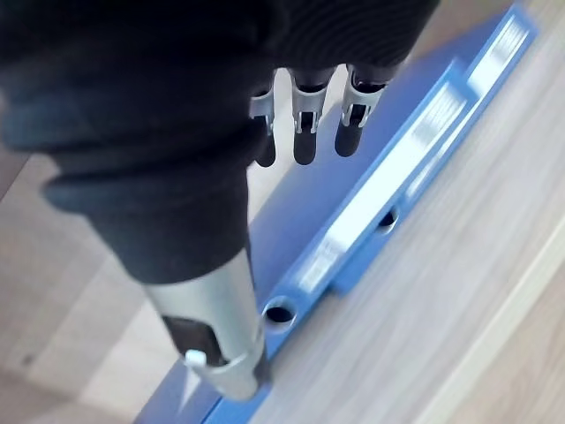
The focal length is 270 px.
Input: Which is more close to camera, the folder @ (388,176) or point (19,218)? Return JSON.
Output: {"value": "folder @ (388,176)"}
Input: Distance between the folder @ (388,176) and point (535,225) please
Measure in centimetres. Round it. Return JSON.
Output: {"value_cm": 10}
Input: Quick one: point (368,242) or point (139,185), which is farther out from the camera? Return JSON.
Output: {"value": "point (368,242)"}
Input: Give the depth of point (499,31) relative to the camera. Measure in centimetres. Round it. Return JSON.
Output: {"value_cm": 24}
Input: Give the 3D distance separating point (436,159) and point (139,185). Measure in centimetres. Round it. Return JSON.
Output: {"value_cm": 27}
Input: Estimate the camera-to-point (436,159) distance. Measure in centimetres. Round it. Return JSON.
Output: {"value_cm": 25}
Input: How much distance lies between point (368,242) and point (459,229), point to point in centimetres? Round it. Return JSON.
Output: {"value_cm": 7}
